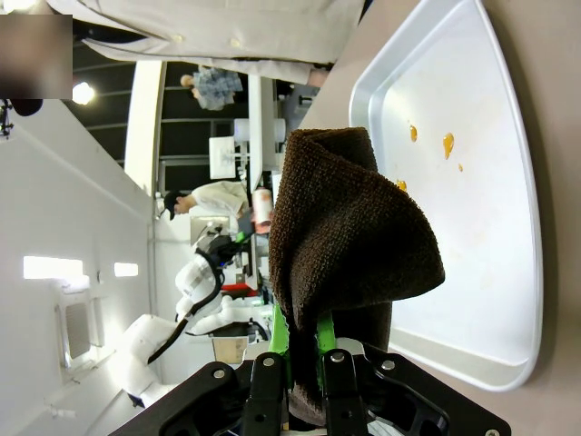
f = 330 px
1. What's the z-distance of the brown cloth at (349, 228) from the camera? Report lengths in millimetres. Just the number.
111
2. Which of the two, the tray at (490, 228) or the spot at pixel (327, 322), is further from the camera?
tray at (490, 228)
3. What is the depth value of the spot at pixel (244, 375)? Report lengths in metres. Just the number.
0.098
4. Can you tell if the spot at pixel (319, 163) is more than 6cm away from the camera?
Yes
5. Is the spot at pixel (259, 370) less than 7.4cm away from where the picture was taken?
No
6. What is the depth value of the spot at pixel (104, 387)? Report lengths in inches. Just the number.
109.6
